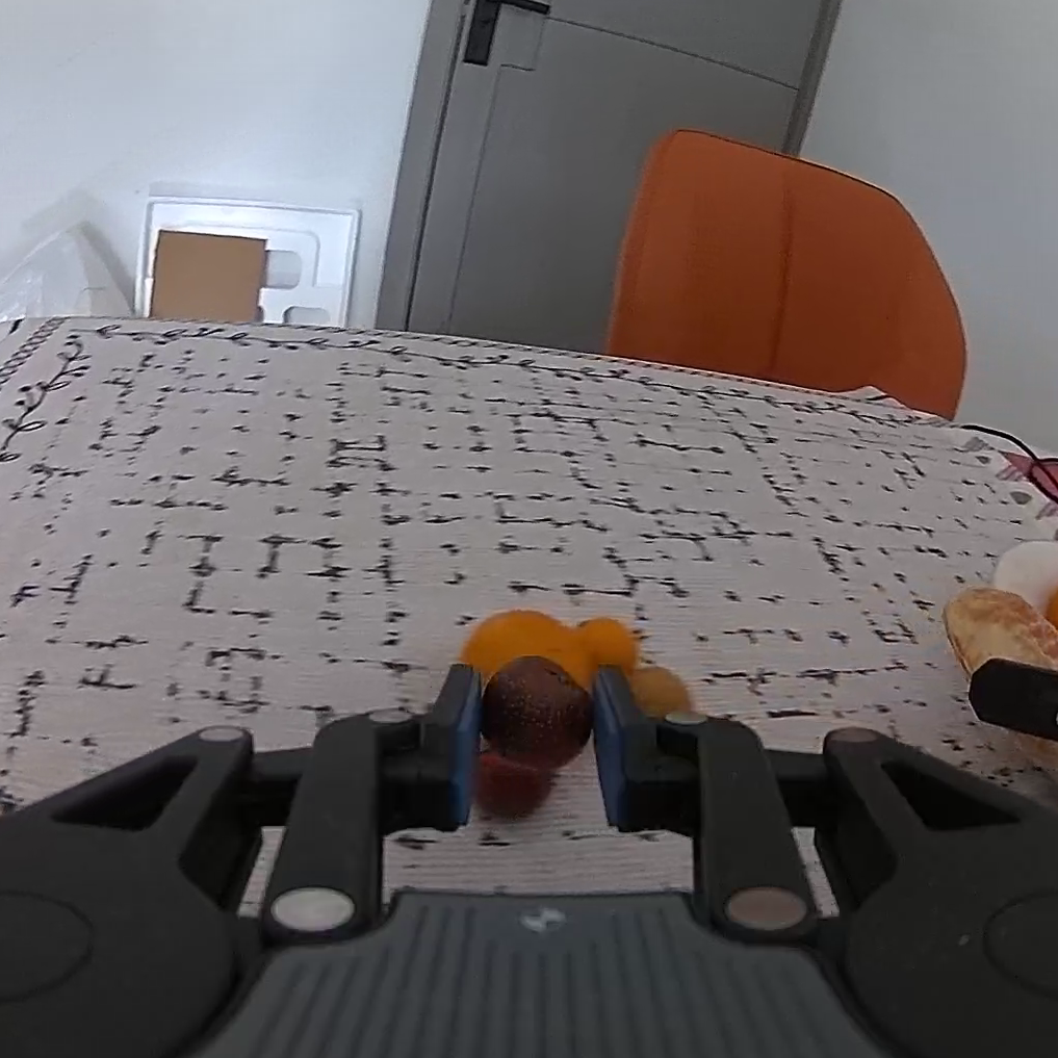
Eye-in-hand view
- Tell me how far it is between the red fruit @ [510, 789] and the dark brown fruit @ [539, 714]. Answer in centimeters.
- 8.1 cm
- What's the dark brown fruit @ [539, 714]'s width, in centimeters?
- 2.1 cm
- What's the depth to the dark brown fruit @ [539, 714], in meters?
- 0.135 m
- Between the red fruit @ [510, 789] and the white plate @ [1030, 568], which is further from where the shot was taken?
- the white plate
